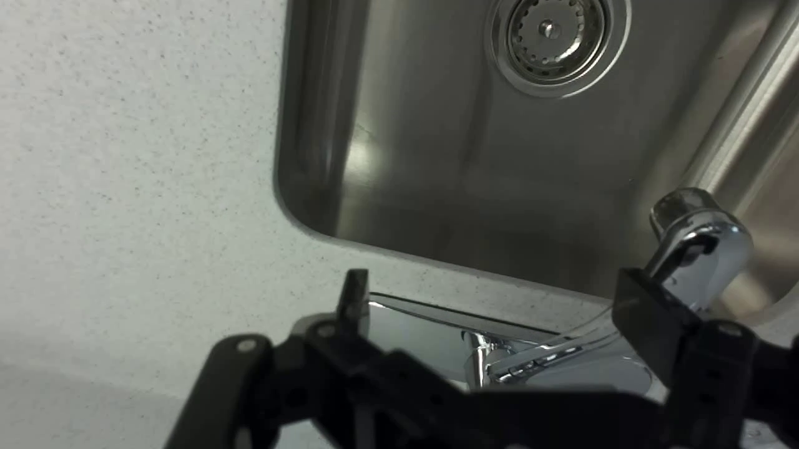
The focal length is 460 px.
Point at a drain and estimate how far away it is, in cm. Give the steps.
Pixel: (553, 38)
Edge pixels: (487, 48), (622, 48)
Size in pixels = 622 − 487 = 135 px
Real size ≈ 11.6 cm
Distance = focal length × real size ÷ size in pixels = 460 × 11.6 ÷ 135 = 39.5 cm
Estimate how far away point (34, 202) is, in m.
0.339
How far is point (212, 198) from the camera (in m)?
0.324
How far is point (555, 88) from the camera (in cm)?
42.2
